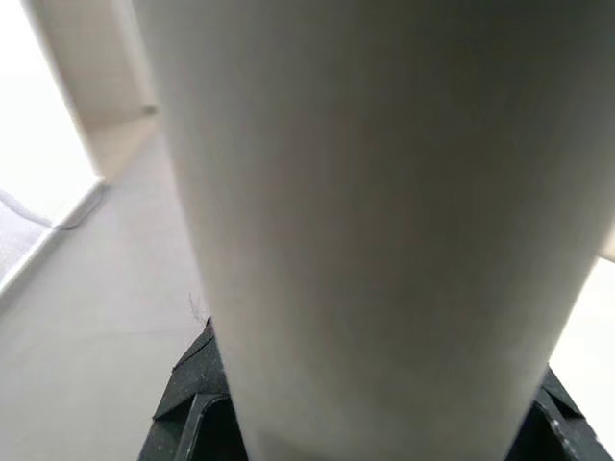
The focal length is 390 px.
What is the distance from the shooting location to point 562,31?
0.04 m

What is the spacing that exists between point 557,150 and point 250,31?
0.04 meters

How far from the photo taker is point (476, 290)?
0.05m

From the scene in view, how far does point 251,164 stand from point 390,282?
0.86 inches

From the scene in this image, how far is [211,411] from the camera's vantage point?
2.39 inches

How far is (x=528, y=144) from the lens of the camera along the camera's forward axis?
0.04m

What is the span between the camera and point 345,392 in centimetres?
5.6

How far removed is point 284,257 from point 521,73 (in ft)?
0.11

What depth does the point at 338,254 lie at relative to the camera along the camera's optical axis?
0.05m

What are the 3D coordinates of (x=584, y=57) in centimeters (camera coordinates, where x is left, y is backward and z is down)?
(-3.0, -4.1, -1.8)

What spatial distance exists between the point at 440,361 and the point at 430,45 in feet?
0.13

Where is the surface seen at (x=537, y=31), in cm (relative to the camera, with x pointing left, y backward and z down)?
(-2.5, -4.2, -2.1)

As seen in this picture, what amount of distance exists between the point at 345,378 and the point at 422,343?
0.50 inches

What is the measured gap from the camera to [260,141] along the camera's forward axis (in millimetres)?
43

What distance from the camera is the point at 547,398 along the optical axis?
0.06m

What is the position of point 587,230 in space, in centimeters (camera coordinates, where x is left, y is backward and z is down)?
(-3.4, -4.6, 0.0)

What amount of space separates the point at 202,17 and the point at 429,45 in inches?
0.96

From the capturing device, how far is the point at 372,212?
0.04 meters
